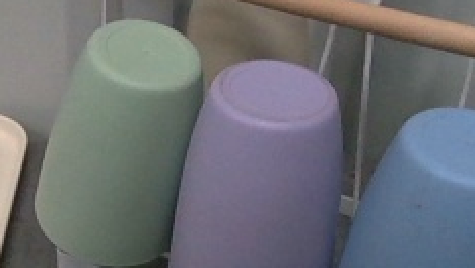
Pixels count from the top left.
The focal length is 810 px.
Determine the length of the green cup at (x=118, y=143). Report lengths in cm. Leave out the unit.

12.1

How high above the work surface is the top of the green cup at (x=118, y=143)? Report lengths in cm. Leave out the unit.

16.4

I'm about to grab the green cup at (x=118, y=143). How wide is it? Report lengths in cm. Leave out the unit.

6.6

